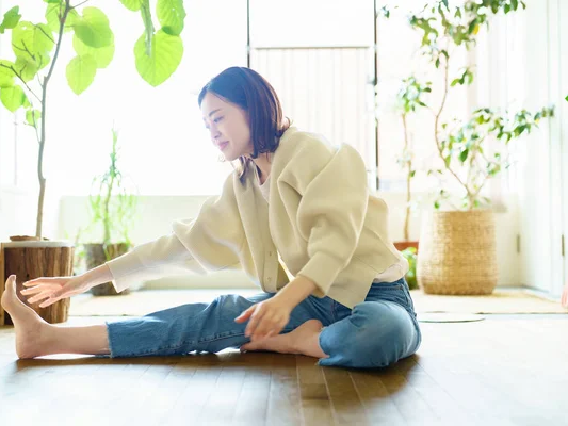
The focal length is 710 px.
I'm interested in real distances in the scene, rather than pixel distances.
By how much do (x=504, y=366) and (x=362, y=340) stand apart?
370 millimetres

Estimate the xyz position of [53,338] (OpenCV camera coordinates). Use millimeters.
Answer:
(-560, 305, 1739)

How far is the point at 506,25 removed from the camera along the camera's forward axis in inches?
176

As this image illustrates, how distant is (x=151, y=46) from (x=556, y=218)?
7.37ft

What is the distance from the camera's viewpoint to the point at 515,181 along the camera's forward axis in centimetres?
441

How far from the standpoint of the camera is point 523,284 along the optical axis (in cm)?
434

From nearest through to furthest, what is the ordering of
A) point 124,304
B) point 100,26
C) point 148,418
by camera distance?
1. point 148,418
2. point 100,26
3. point 124,304

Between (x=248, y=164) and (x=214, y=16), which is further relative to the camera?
(x=214, y=16)

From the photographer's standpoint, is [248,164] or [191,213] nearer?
[248,164]

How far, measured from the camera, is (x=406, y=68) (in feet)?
15.4

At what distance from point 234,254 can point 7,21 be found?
131 cm

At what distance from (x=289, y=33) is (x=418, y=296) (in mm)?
2013

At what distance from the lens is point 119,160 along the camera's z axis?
429 cm

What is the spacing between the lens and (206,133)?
4761 millimetres

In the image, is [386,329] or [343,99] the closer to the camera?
[386,329]

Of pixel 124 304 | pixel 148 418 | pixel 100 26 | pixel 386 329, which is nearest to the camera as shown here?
pixel 148 418

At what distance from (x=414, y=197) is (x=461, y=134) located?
65 cm

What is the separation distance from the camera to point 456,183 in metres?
4.71

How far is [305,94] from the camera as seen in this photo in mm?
4711

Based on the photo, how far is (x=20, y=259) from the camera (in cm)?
251

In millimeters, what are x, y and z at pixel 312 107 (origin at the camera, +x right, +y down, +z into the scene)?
(190, -700, 4719)

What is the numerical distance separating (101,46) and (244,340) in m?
1.34

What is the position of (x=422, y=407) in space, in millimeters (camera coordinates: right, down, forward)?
(242, 340, 1250)
